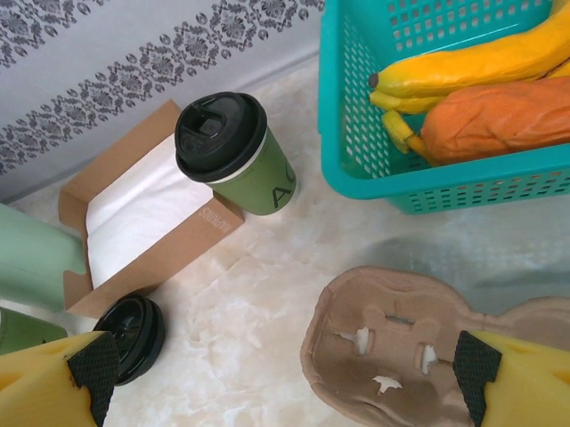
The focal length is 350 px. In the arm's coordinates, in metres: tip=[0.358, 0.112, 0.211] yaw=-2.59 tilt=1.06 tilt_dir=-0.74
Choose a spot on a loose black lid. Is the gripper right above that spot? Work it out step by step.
Loose black lid: at (134, 336)
Spot straight below the gripper: (409, 395)
Error right in the picture ≈ -0.256 m
Error up in the picture ≈ 0.063 m
Picture right, in the arm's axes = (cos(yaw), sin(yaw)) = (cos(-2.59), sin(-2.59)) = (-0.852, -0.524)
Picture up, in the arm's axes = (-sin(yaw), cos(yaw)) = (0.524, -0.852)
Move = error right · picture right + error up · picture up = -0.256 · (-0.852, -0.524) + 0.063 · (0.524, -0.852) = (0.251, 0.080) m
Goal = tip + move = (0.358, 0.112) + (0.251, 0.080) = (0.609, 0.192) m
Distance to move = √(0.251² + 0.080²) = 0.263 m
Lined up (within 0.02 m)? 0.263 ≥ 0.02, so no
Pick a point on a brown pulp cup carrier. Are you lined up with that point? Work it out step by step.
Brown pulp cup carrier: at (392, 348)
Spot straight below the gripper: (409, 395)
Error right in the picture ≈ -0.009 m
Error up in the picture ≈ 0.034 m
Picture right, in the arm's axes = (cos(yaw), sin(yaw)) = (cos(-2.59), sin(-2.59)) = (-0.852, -0.524)
Picture up, in the arm's axes = (-sin(yaw), cos(yaw)) = (0.524, -0.852)
Move = error right · picture right + error up · picture up = -0.009 · (-0.852, -0.524) + 0.034 · (0.524, -0.852) = (0.025, -0.024) m
Goal = tip + move = (0.358, 0.112) + (0.025, -0.024) = (0.383, 0.088) m
Distance to move = √(0.025² + (-0.024)²) = 0.035 m
Lined up (within 0.02 m)? 0.035 ≥ 0.02, so no
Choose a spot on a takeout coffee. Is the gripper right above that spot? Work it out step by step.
Takeout coffee: at (233, 151)
Spot straight below the gripper: (409, 395)
Error right in the picture ≈ -0.084 m
Error up in the picture ≈ 0.168 m
Picture right, in the arm's axes = (cos(yaw), sin(yaw)) = (cos(-2.59), sin(-2.59)) = (-0.852, -0.524)
Picture up, in the arm's axes = (-sin(yaw), cos(yaw)) = (0.524, -0.852)
Move = error right · picture right + error up · picture up = -0.084 · (-0.852, -0.524) + 0.168 · (0.524, -0.852) = (0.160, -0.099) m
Goal = tip + move = (0.358, 0.112) + (0.160, -0.099) = (0.518, 0.013) m
Distance to move = √(0.160² + (-0.099)²) = 0.188 m
Lined up (within 0.02 m)? 0.188 ≥ 0.02, so no
